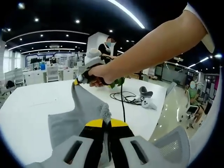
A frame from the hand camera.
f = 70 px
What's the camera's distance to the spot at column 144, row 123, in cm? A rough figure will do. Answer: approximately 35 cm
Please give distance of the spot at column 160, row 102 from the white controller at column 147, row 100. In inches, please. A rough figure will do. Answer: approximately 8 in
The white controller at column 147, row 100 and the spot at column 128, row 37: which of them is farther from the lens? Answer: the spot at column 128, row 37
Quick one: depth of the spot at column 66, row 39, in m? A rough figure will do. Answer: approximately 3.77 m
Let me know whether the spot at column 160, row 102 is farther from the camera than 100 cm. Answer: nope
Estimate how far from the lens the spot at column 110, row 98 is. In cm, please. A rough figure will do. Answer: approximately 63 cm
